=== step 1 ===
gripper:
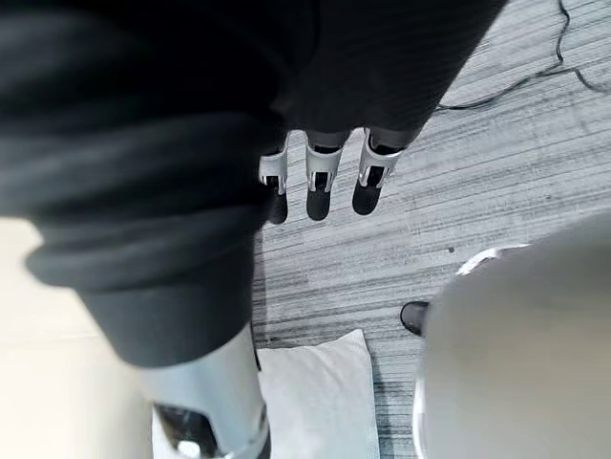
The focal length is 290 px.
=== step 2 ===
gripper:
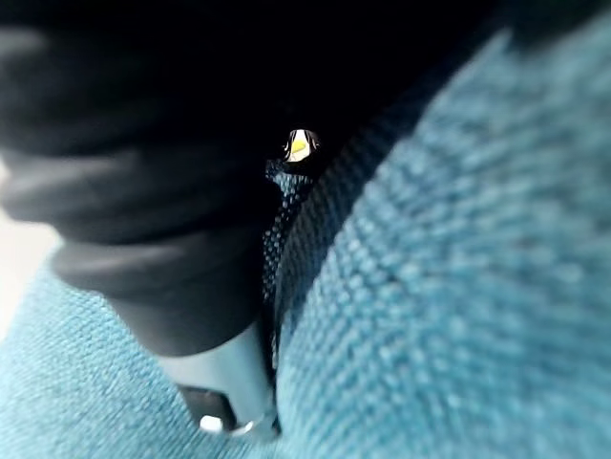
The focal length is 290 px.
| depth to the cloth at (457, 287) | 2 in. |
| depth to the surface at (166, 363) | 3 in. |
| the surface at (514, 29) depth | 2 in. |
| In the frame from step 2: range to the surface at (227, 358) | 3 in. |
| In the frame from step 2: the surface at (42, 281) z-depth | 5 in. |
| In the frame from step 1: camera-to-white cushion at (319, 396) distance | 22 in. |
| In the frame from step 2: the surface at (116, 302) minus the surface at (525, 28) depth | 1 in. |
